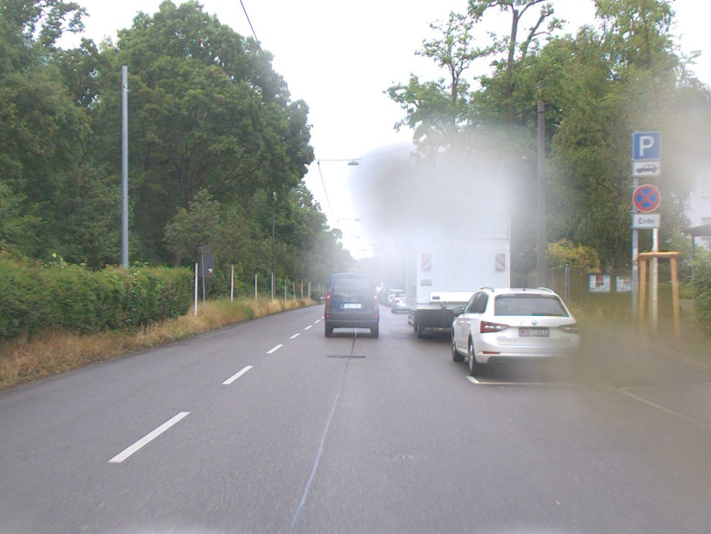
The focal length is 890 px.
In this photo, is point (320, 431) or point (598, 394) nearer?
point (320, 431)

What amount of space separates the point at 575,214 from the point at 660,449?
31321 millimetres

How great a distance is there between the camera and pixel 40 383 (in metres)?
14.4

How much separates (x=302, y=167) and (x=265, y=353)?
39.7m

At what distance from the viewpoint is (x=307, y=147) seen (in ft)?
186

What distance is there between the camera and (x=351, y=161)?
1545 inches

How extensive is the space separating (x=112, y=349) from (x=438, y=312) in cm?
1125

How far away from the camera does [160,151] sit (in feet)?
184

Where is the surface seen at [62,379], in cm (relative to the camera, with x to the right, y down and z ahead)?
(-493, 181, 1482)

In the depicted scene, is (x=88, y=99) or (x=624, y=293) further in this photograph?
(x=88, y=99)

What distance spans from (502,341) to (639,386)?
223 cm

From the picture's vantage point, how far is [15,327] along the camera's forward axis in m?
14.9

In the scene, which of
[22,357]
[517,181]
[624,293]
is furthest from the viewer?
[517,181]

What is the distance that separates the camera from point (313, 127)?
5628cm

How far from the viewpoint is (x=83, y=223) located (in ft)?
136

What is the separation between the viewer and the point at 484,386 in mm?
14109

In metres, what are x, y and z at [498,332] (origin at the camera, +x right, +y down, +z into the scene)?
(2.33, 1.03, 14.50)

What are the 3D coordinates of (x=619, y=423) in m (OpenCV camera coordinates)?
(2.99, 1.69, 10.03)

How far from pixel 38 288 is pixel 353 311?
11.0 m

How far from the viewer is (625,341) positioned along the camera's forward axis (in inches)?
670

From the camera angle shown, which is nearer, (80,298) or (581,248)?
(80,298)

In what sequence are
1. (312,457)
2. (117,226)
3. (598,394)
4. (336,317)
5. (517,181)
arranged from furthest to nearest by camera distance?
(517,181) → (117,226) → (336,317) → (598,394) → (312,457)

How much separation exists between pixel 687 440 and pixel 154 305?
17675 millimetres
